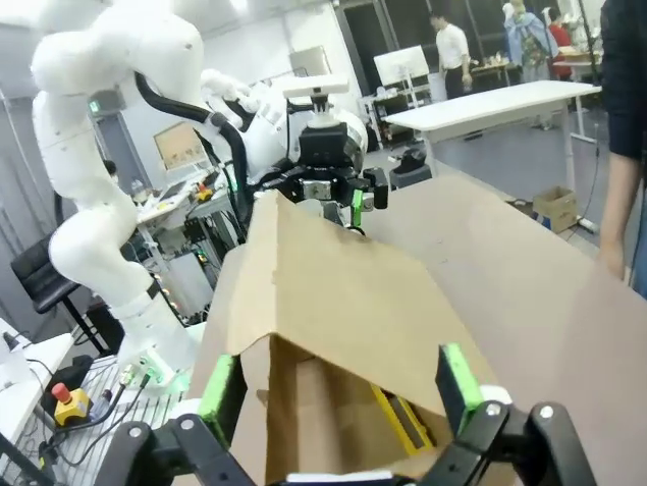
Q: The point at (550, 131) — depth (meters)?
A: Approx. 3.440 m.
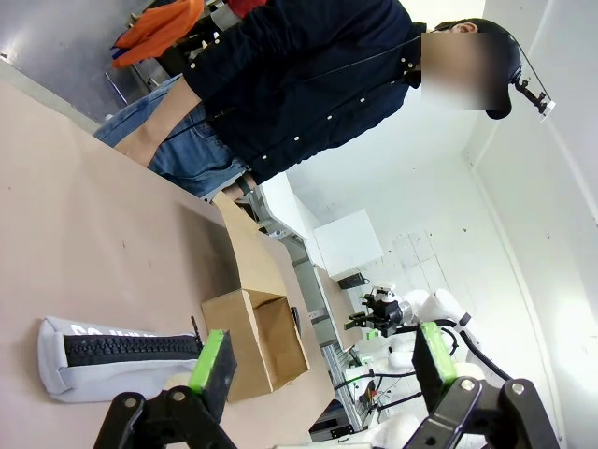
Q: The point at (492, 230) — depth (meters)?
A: Approx. 3.124 m.
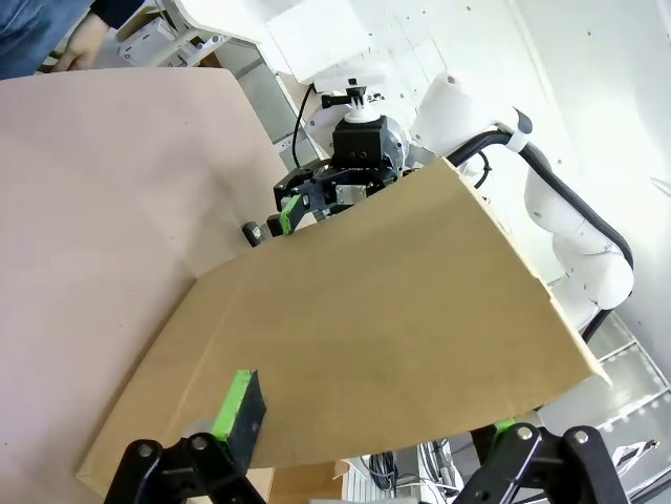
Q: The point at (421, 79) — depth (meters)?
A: Approx. 2.675 m.
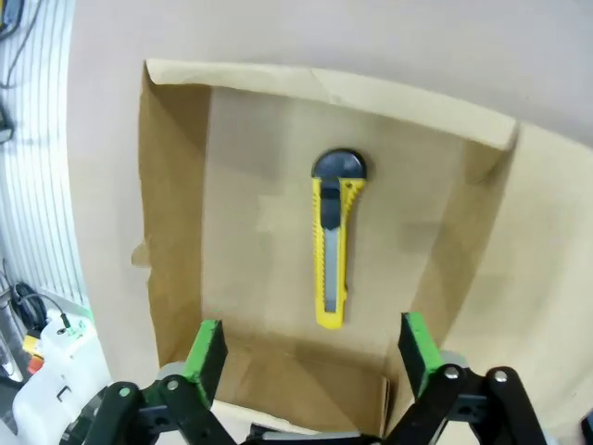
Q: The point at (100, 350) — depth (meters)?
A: Approx. 0.534 m.
